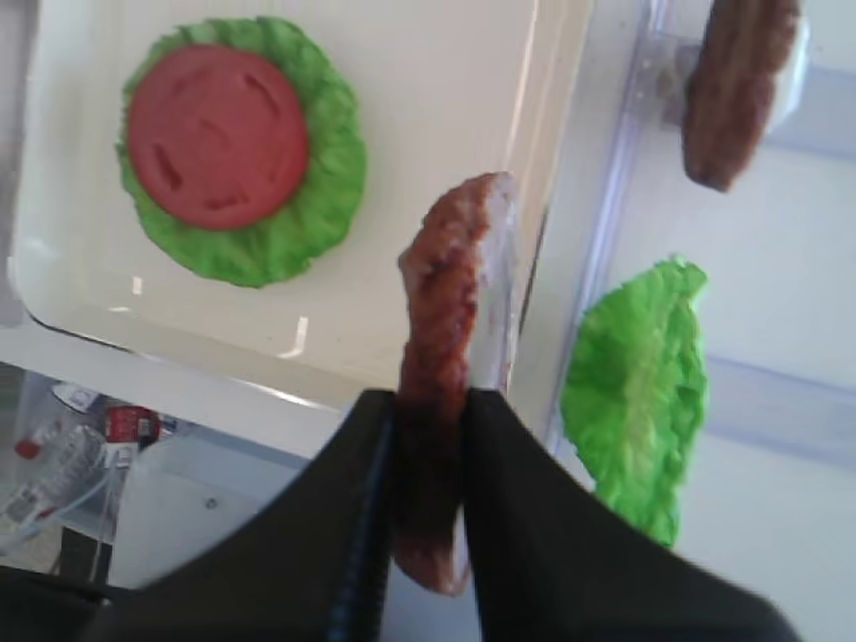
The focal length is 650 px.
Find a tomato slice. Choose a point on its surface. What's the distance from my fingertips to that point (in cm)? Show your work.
Where the fingertips would meet: pixel (429, 433), depth ≈ 12.2 cm
Tomato slice: pixel (218, 137), depth ≈ 29.2 cm
Ahead = object depth − fingertip depth = 29.2 − 12.2 = 17.0 cm
Right of the fingertips ≈ -9.5 cm
Down from the fingertips ≈ -9.7 cm
Straight-line distance = √(ahead² + right² + down²) = √(17.0² + (-9.5)² + (-9.7)²) = 21.8 cm
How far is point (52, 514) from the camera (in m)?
0.983
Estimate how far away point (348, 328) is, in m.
0.320
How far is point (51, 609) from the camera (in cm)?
45.5
